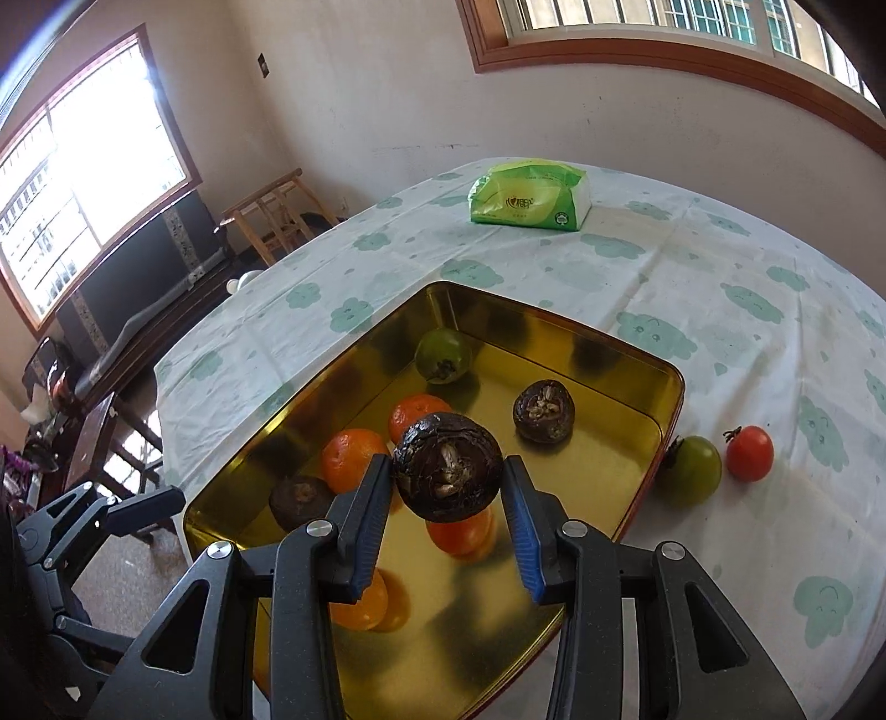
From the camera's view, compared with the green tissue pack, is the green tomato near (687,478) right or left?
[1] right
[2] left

1

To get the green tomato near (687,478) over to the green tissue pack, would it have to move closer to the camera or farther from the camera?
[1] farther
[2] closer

1

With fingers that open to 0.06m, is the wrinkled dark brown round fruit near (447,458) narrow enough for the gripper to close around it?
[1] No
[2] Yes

2

